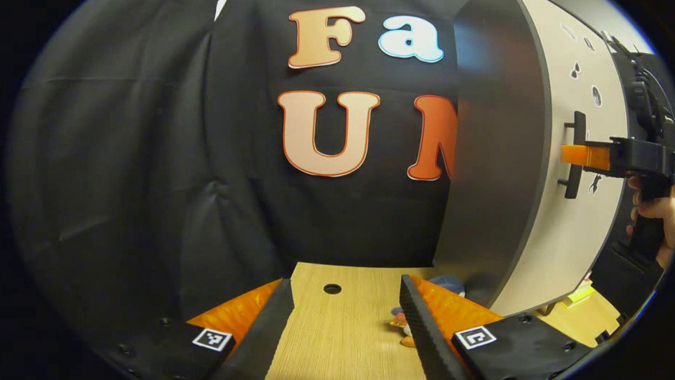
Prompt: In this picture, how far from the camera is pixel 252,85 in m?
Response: 0.686

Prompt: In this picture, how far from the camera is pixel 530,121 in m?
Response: 0.243

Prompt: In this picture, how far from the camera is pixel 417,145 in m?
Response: 0.695

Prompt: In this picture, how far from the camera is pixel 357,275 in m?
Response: 0.735

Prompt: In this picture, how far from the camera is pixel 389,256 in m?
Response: 0.811

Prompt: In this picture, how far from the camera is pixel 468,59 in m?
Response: 0.410

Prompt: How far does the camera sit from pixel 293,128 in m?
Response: 0.720

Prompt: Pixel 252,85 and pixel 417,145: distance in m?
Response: 0.612

